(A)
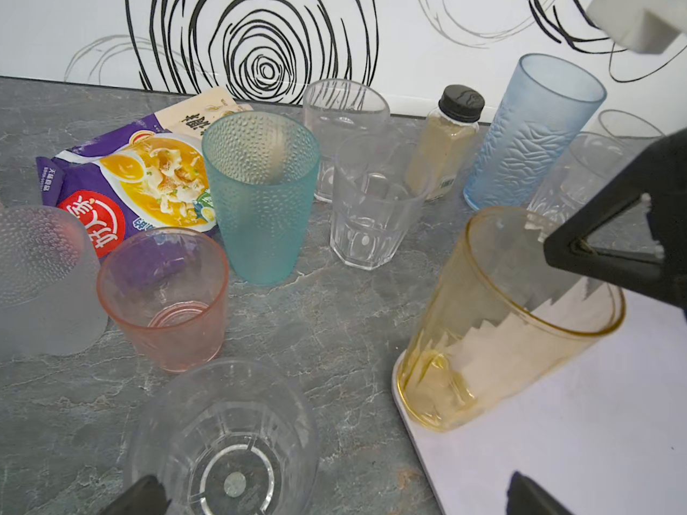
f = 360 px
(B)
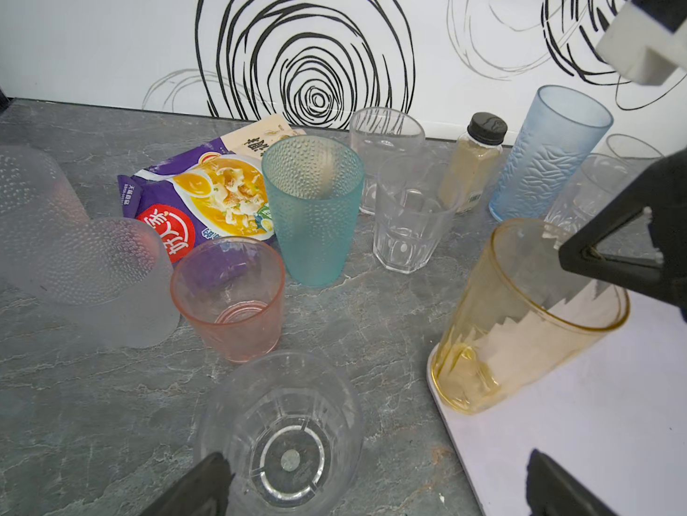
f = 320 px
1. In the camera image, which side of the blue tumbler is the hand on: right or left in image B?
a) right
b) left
b) left
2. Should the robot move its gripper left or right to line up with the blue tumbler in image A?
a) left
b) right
b) right
